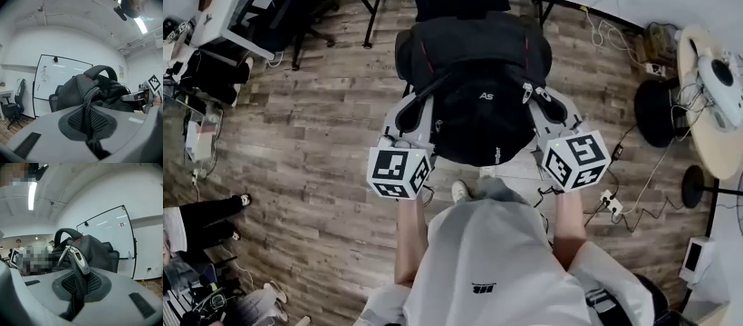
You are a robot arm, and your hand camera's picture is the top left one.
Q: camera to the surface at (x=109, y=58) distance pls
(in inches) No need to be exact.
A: 59 in
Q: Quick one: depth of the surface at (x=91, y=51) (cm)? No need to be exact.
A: 124 cm
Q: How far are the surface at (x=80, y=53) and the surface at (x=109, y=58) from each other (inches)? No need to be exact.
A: 44 in
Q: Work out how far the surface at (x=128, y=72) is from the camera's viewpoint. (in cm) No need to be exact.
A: 189 cm
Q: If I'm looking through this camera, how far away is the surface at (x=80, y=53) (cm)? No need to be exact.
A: 111 cm
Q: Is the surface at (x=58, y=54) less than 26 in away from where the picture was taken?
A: nope
